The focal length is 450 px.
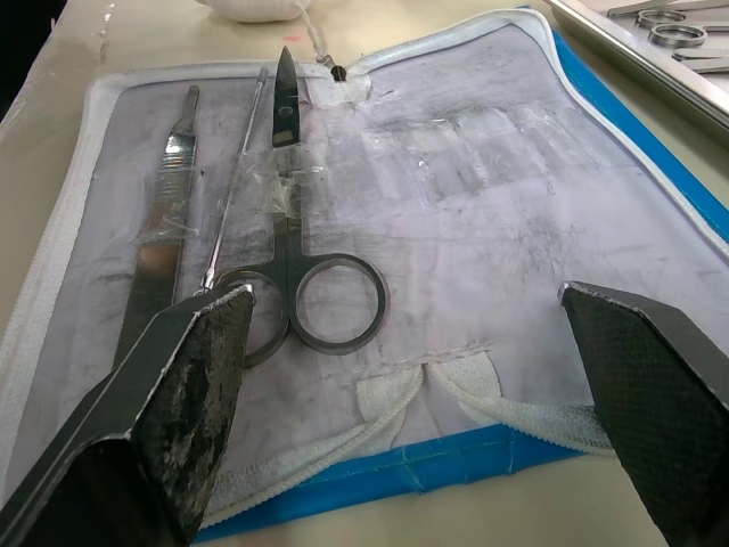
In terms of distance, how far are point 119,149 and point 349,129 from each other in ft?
0.255

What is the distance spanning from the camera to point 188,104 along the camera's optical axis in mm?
166

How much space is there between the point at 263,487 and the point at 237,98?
0.450 ft

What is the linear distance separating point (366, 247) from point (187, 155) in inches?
2.82

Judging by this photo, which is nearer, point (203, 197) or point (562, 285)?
point (562, 285)

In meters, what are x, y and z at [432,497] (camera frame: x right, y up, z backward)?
(0.013, -0.042, -0.082)

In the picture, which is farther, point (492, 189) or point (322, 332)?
point (492, 189)

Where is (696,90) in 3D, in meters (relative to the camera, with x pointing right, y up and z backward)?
(0.117, 0.063, -0.154)

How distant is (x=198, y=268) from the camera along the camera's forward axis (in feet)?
0.381

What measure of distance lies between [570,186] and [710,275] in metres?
0.042

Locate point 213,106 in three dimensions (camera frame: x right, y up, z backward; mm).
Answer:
(-55, 60, -164)

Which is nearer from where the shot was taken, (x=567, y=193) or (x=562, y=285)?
(x=562, y=285)

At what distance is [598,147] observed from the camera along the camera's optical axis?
0.140 m

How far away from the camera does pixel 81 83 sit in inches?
7.71

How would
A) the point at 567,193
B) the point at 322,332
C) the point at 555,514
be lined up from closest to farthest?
the point at 555,514
the point at 322,332
the point at 567,193

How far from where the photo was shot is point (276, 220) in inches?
4.95

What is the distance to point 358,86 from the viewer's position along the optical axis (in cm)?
17.4

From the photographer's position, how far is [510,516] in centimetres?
7.8

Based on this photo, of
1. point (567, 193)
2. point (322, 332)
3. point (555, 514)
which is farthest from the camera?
point (567, 193)

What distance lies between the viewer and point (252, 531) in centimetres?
7.8

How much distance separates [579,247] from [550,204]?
0.64 inches

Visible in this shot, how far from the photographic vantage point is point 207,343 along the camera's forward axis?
74 millimetres

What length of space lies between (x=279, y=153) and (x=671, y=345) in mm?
118
